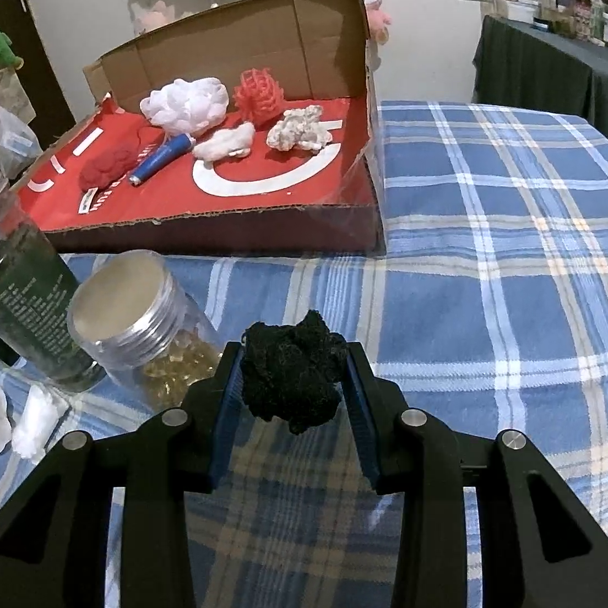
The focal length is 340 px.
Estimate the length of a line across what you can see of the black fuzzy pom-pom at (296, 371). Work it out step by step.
Real span ≈ 3.2 cm
Edge pixels: (240, 367), (342, 376)
Span in the image = √((342 − 240)² + (376 − 367)²) = 102 px
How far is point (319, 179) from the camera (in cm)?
24.8
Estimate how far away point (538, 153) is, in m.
0.228
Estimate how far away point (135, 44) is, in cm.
33.9
